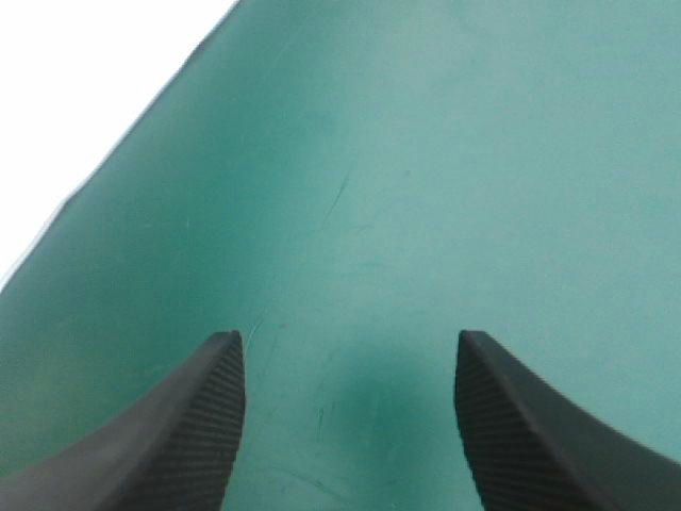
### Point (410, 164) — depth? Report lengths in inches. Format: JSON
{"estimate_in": 11.7}

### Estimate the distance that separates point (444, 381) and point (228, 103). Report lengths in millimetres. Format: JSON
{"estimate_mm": 200}

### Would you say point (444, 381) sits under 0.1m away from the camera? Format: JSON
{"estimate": false}

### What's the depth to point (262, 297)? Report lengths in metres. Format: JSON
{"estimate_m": 0.287}

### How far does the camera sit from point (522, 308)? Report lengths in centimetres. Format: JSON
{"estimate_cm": 27.6}

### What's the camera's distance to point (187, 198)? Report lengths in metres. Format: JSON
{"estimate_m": 0.304}

